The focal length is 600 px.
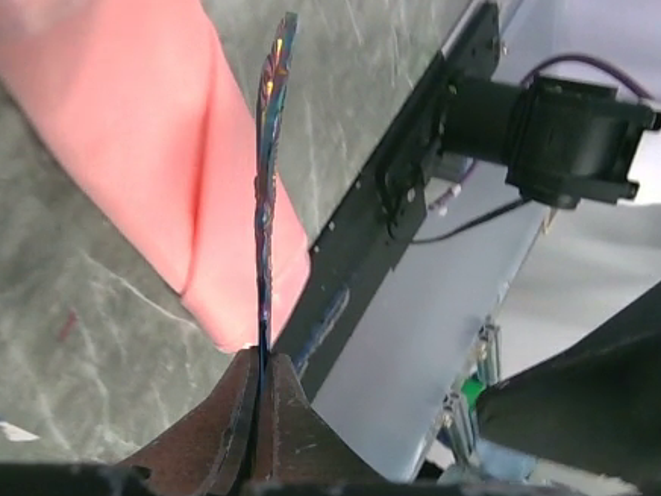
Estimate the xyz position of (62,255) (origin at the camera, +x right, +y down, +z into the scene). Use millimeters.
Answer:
(-111, 3, 238)

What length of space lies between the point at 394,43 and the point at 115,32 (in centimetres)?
25.3

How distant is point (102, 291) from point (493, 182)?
52.8cm

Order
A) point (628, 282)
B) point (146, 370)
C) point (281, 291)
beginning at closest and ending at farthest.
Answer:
point (146, 370), point (281, 291), point (628, 282)

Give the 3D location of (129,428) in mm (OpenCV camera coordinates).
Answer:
(-107, 96, 303)

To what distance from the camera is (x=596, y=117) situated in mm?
410

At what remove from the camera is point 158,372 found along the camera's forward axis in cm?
30.9

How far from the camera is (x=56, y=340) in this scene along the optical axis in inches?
9.72

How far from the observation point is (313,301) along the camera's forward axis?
0.42 metres

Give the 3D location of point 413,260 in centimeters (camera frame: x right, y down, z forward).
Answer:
(7.7, 1.2, 56.4)

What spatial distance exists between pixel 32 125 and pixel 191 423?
14.3 cm

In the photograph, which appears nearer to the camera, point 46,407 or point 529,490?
point 529,490

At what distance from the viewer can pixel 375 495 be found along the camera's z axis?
0.03m

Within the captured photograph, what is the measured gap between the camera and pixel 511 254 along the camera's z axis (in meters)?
0.90

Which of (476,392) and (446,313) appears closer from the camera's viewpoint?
(446,313)

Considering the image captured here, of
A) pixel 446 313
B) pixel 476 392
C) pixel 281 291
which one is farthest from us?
pixel 476 392

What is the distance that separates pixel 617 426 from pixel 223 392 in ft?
0.37

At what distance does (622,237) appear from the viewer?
121.1cm

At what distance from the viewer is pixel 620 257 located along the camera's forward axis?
4.019 feet

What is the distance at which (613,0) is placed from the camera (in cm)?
68.4

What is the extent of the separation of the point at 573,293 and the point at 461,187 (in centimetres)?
80.1

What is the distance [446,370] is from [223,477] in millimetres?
766

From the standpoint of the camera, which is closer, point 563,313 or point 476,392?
point 476,392
